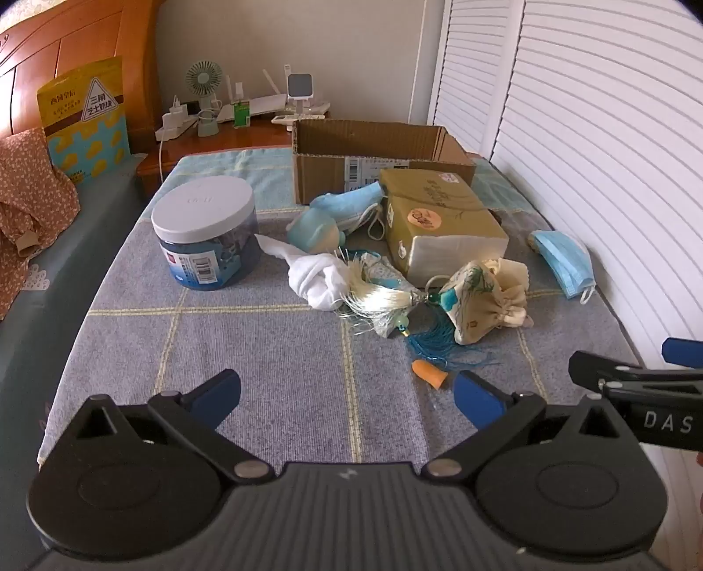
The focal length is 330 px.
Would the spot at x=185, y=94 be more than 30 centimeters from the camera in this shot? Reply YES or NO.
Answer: YES
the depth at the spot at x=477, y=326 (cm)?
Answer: 25.0 centimeters
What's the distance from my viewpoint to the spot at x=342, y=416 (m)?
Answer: 0.211 meters
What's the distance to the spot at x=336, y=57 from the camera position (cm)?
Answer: 82.3 centimeters
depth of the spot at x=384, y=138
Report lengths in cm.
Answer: 45.3 centimeters
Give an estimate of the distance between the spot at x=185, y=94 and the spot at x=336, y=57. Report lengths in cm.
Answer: 47.2 centimeters
